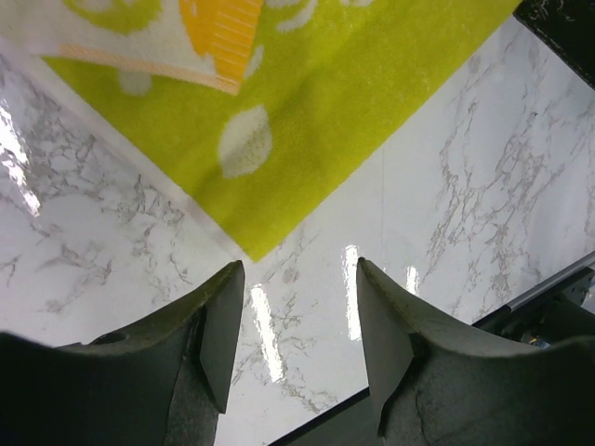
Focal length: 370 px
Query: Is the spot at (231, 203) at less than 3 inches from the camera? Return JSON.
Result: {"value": false}
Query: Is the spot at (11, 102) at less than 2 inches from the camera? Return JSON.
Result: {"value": false}
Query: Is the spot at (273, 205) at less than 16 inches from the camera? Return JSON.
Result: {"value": true}
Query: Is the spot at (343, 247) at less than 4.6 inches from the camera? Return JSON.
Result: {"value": false}
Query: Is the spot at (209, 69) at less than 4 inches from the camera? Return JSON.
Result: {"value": false}
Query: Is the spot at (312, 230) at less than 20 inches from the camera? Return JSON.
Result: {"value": true}
